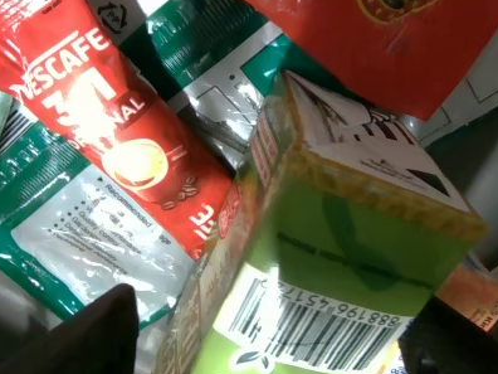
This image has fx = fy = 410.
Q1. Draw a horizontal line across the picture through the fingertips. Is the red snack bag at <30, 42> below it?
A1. no

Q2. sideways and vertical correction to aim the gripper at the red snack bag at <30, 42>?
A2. 54 mm left; 56 mm up

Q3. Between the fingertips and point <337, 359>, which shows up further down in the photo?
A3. point <337, 359>

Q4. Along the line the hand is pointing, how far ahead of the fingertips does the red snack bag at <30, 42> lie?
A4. approx. 26 mm

